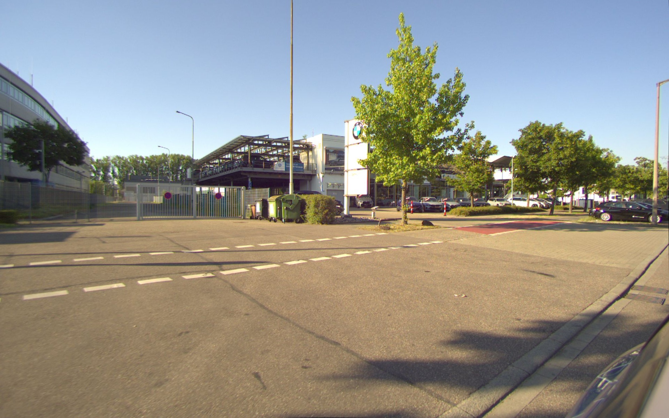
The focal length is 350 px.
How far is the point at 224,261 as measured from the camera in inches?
284

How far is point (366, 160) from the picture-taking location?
639 inches

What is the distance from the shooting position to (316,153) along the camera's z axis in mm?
44961

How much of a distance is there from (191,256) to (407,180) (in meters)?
10.9

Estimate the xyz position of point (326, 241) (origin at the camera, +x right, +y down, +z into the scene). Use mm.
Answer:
(-115, 1052, 10438)

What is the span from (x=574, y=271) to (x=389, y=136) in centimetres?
895

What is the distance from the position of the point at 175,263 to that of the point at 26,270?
2296mm

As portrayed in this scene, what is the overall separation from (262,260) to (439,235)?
7.38 metres

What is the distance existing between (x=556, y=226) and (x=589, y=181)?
32171 millimetres

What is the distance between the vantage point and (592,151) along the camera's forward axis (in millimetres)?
34743

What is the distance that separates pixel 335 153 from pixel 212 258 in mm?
38033

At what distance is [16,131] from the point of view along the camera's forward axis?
37.9 metres

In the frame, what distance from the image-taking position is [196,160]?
68.0 m

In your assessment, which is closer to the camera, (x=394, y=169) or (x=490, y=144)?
(x=394, y=169)

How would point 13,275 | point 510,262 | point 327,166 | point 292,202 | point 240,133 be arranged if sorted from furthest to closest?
point 327,166, point 240,133, point 292,202, point 510,262, point 13,275

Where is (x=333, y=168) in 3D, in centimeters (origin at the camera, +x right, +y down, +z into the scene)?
(48, -457, 4445)

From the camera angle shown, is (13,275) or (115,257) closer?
(13,275)

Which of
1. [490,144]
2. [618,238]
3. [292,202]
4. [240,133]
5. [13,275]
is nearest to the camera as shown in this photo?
[13,275]

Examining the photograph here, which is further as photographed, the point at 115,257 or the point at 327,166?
the point at 327,166

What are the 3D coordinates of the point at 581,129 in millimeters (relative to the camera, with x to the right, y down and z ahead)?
(21737, -6319, 29947)

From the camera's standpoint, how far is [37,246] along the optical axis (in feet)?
27.6

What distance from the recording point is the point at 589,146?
34813 millimetres

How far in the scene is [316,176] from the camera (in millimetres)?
45037
